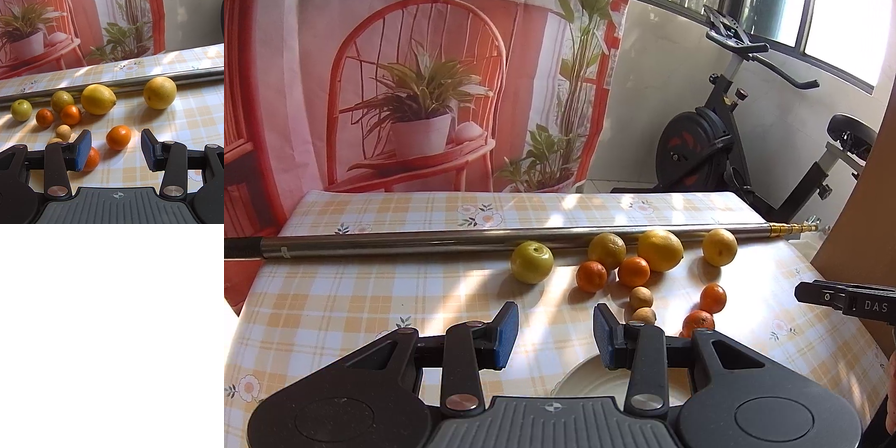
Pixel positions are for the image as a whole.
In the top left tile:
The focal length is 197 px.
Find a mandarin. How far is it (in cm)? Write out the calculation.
Location: (118, 137)
Edges: (107, 143), (131, 132)
Size in the image = sqrt((131 - 107)^2 + (143 - 132)^2) = 26 px
Physical size: about 3.9 cm
Distance from the camera = focal length * physical size / size in the image = 197 * 3.9 / 26 = 29.5 cm
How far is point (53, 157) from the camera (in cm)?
8.1
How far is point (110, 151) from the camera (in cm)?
29.1
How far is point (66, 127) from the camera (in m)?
0.319
